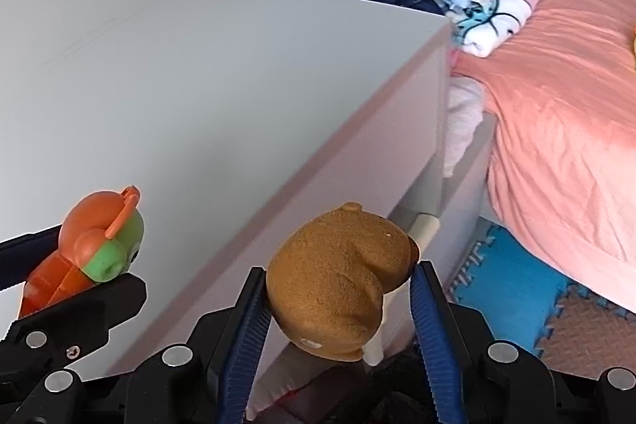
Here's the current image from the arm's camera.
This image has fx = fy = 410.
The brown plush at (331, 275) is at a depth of 10.4 cm.
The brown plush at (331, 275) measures 3.2 cm across.
